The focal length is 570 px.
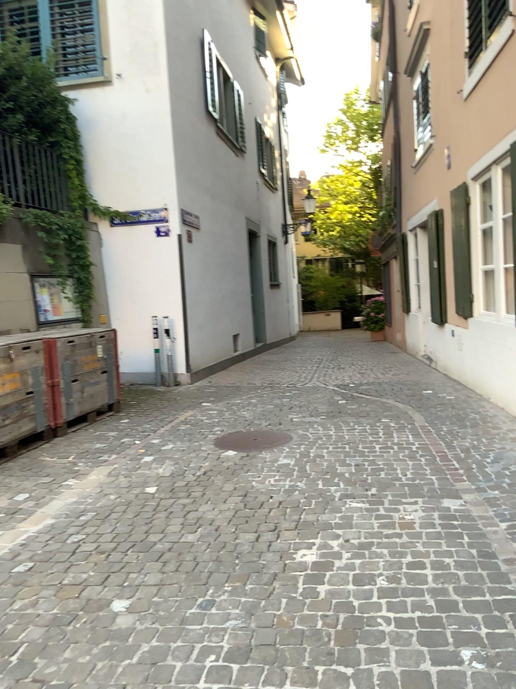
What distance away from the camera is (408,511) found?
118 inches

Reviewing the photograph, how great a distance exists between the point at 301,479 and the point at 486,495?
3.72 feet

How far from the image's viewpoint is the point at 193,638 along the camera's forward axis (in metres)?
2.07

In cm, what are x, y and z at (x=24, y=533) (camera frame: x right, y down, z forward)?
(-131, 110, 323)

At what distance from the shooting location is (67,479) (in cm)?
411

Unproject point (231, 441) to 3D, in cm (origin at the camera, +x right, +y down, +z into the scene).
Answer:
(-21, 87, 476)

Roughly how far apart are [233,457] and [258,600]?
2.10 meters

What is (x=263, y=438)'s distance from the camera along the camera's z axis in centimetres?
480

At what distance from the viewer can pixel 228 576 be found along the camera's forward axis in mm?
2504

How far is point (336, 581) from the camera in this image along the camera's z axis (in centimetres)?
236

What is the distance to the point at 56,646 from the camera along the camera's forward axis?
2.12 m

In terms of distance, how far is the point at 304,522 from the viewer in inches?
118

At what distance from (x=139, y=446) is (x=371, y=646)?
324cm

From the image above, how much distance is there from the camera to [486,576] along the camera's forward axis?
2.31 metres

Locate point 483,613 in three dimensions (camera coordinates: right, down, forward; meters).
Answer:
(0.81, 0.99, 2.05)

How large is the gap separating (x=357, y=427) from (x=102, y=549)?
264 cm
